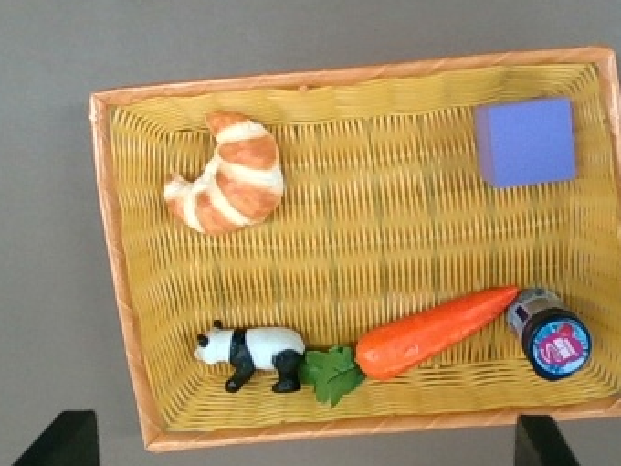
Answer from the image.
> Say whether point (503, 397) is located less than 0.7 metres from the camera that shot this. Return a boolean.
true
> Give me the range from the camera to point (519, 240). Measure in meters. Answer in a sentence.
From the look of it, point (519, 240) is 0.585 metres from the camera.
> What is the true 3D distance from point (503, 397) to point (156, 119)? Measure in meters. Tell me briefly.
The Euclidean distance from point (503, 397) to point (156, 119) measures 0.355 metres.
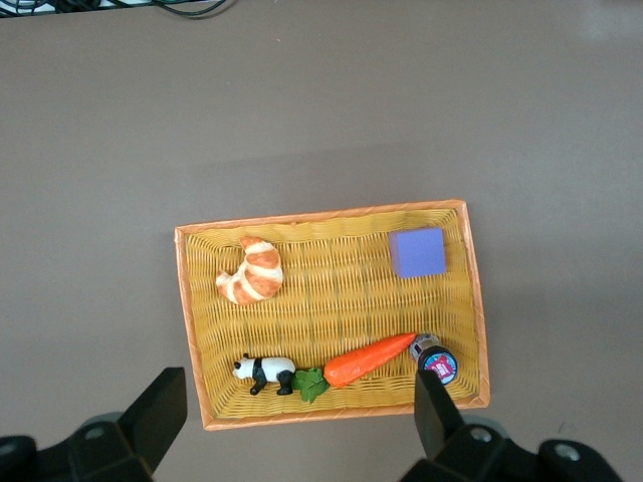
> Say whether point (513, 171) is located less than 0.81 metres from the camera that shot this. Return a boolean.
true
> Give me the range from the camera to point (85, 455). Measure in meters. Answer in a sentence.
From the look of it, point (85, 455) is 0.096 metres from the camera.
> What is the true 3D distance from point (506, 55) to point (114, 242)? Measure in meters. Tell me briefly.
The Euclidean distance from point (506, 55) to point (114, 242) measures 0.654 metres.
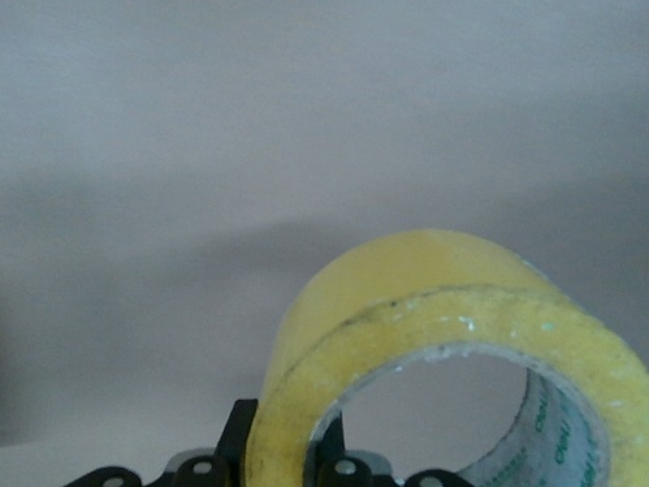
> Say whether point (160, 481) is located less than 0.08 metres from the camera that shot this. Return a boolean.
false
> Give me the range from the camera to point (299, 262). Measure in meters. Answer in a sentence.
From the look of it, point (299, 262) is 0.301 metres from the camera.
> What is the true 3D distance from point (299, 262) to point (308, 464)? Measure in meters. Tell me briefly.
The Euclidean distance from point (299, 262) to point (308, 464) measures 0.180 metres.
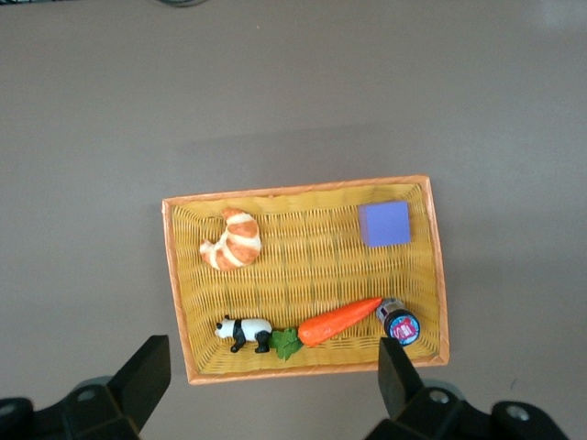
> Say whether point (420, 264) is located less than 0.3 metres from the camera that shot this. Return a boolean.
false
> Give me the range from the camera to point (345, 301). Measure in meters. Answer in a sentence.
From the look of it, point (345, 301) is 0.582 metres from the camera.
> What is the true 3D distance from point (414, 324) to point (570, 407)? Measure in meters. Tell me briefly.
The Euclidean distance from point (414, 324) to point (570, 407) measures 0.348 metres.
